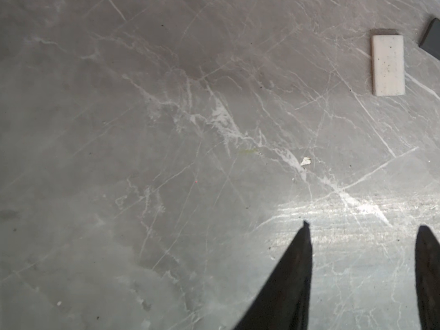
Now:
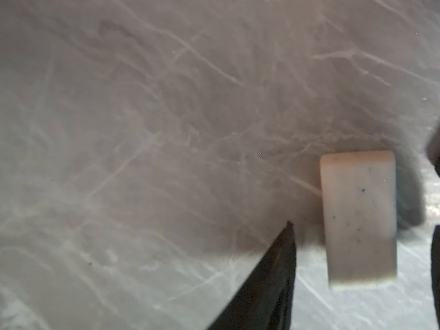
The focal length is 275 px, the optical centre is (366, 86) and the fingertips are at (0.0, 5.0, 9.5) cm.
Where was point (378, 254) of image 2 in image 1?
[396, 78]
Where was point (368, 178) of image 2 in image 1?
[392, 42]
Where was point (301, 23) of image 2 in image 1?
out of view
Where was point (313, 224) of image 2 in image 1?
[365, 71]
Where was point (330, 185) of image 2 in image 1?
[377, 44]
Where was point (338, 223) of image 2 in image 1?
[380, 62]
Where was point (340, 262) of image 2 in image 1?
[380, 81]
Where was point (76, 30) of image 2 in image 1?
out of view
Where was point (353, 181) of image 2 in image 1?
[386, 43]
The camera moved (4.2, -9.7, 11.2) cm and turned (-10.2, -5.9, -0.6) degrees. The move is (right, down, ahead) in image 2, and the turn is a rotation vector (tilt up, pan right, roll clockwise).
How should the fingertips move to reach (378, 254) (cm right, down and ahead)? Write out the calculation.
Same point in image 1: (396, 78)
Lens distortion: small
Without the rotation = (396, 78) rotated by (10.2, 5.9, 0.6) degrees = (426, 28)
Shift in y = 28 − 254 = -226 px
Pixels from centre = 28 − 86 = -58 px
Depth = (focal length × move down − pixels from centre × move ahead) / shift = (275 × (-9.7) − (-58) × 11.2) / (-226) = (-2667.5 − (-649.6)) / (-226) = -2017.9 / (-226) = 8.9 cm
Right of the camera ≈ 0.4 cm
Down from the camera ≈ 5.1 cm
Offset = (right, down, depth) − fingertips = (0.4, 5.1, 8.9) − (0.0, 5.0, 9.5) = (0.4, 0.1, -0.6) cm
If I closed now, would that point be between the fingertips? yes
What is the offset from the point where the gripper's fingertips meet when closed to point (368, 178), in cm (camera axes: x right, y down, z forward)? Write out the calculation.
Same point in image 1: (392, 42)
Lens distortion: small
Without the rotation = (392, 42) rotated by (10.2, 5.9, 0.6) degrees = (424, -11)
Shift in y = -11 − 178 = -189 px
Pixels from centre = -11 − 86 = -97 px
Depth = (focal length × move down − pixels from centre × move ahead) / shift = (275 × (-9.7) − (-97) × 11.2) / (-189) = (-2667.5 − (-1086.4)) / (-189) = -1581.1 / (-189) = 8.4 cm
Right of the camera ≈ 0.1 cm
Down from the camera ≈ 2.6 cm
Offset = (right, down, depth) − fingertips = (0.1, 2.6, 8.4) − (0.0, 5.0, 9.5) = (0.1, -2.4, -1.1) cm
If I closed now, would that point be between the fingertips? no
